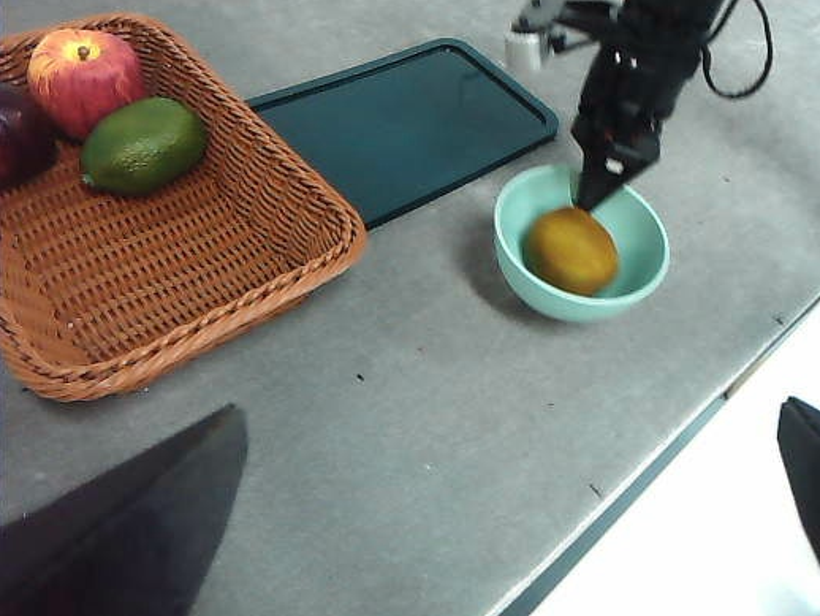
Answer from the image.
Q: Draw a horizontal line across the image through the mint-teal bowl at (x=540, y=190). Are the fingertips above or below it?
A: In the image, the fingertips are below the mint-teal bowl at (x=540, y=190).
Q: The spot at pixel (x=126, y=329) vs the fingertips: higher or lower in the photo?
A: The spot at pixel (x=126, y=329) is higher in the photo.
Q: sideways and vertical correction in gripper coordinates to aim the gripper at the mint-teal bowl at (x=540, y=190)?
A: In the gripper's frame, pointing the fingers straight at the mint-teal bowl at (x=540, y=190) calls for a shift of 1.7 centimeters right and 7.3 centimeters down.
